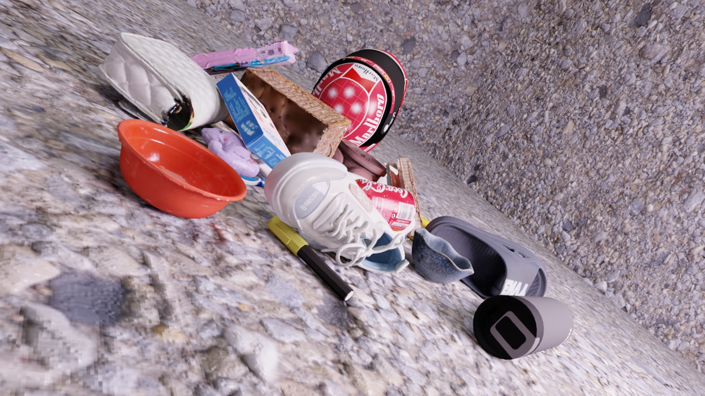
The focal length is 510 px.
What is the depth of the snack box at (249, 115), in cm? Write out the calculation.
Opposite edges: (226, 75), (276, 164)
Physical span across the line of sight ≈ 15.0 cm
Span in the image = √((276 − 226)² + (164 − 75)²) = 102 px
Distance = focal length × physical span / span in the image = 510 × 15.0 / 102 = 75.0 cm
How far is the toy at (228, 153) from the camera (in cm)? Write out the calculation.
Opposite edges: (204, 127), (258, 173)
Physical span across the line of sight ≈ 9.5 cm
Span in the image = √((258 − 204)² + (173 − 127)²) = 71 px
Distance = focal length × physical span / span in the image = 510 × 9.5 / 71 = 68.2 cm
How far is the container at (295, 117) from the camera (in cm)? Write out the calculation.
Opposite edges: (241, 79), (338, 145)
Physical span across the line of sight ≈ 20.7 cm
Span in the image = √((338 − 241)² + (145 − 79)²) = 117 px
Distance = focal length × physical span / span in the image = 510 × 20.7 / 117 = 90.2 cm
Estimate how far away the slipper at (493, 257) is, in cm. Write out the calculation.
Opposite edges: (426, 228), (547, 281)
Physical span across the line of sight ≈ 23.7 cm
Span in the image = √((547 − 426)² + (281 − 228)²) = 132 px
Distance = focal length × physical span / span in the image = 510 × 23.7 / 132 = 91.6 cm
